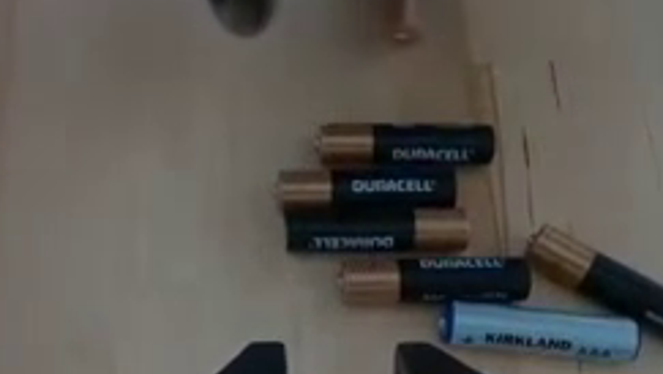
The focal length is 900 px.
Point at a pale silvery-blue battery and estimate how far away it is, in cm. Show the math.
Position in the image: (503, 328)
Edges: (439, 321), (640, 343)
Size in the image = √((640 − 439)² + (343 − 321)²) = 202 px
Real size ≈ 4.4 cm
Depth = focal length × real size / size in the image = 900 × 4.4 / 202 = 19.6 cm
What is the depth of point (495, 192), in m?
0.222
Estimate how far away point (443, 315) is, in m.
0.207
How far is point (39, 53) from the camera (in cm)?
24.1
